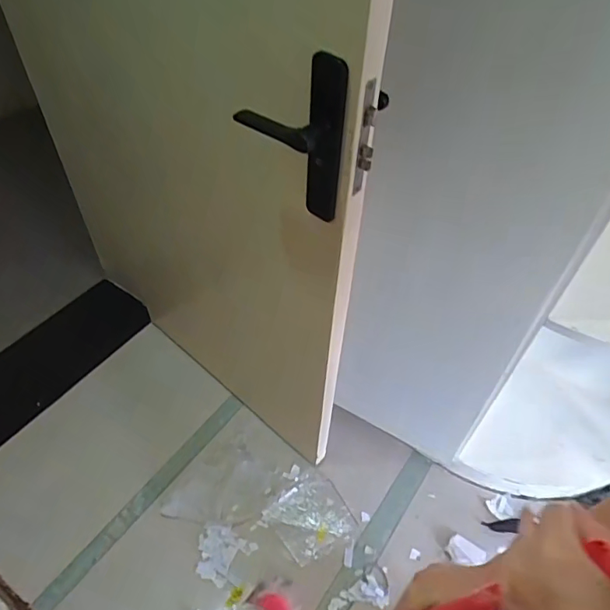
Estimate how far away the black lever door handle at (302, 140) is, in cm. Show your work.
Edge pixels: (239, 110), (331, 221)
Real size ≈ 19.3 cm
Size in the image = √((331 − 239)² + (221 − 110)²) = 144 px
Focal length ≈ 490 px
Depth = focal length × real size ÷ size in the image = 490 × 19.3 ÷ 144 = 65.7 cm
